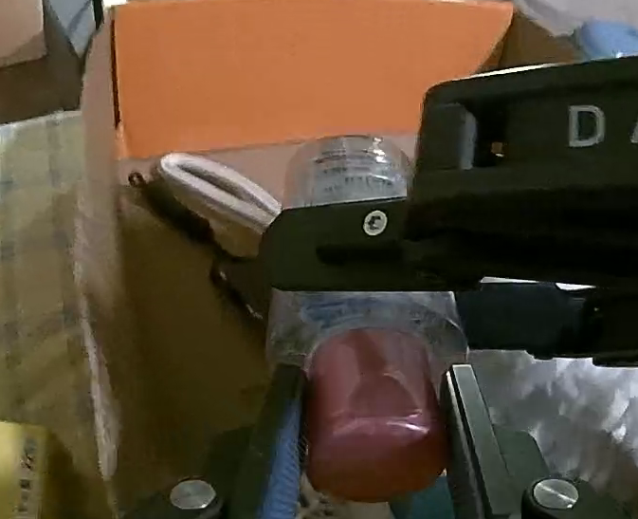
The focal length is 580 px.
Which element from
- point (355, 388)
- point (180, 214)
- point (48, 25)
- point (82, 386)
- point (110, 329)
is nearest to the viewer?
point (355, 388)

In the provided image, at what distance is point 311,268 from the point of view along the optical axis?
11.3 centimetres

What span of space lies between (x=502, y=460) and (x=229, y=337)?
175mm

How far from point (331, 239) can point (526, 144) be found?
0.167 feet

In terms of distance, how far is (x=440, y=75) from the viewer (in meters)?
0.333

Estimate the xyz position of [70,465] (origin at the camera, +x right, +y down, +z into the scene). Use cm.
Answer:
(-9.0, 7.4, 18.9)

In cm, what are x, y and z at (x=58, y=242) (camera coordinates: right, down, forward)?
(-12.8, -0.7, 26.8)

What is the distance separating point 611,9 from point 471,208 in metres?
1.068

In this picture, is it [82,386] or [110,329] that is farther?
[82,386]

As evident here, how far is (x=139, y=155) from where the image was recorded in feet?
1.002

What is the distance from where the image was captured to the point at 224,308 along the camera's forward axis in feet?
0.841

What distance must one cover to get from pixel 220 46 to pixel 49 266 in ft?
0.445

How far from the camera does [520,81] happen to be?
0.219 ft

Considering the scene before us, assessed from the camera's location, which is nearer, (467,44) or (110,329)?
(110,329)

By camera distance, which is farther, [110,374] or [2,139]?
[2,139]

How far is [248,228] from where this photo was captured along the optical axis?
0.281m

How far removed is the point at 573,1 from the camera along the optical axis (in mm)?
849

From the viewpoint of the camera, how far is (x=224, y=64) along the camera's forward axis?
28.4 cm

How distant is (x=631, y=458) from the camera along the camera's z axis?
0.620 feet

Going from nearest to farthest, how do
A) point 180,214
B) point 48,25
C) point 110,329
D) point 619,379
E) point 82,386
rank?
point 110,329
point 619,379
point 82,386
point 180,214
point 48,25

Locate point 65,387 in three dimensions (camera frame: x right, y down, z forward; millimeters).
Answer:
(-105, 53, 222)

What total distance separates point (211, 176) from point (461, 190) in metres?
0.242
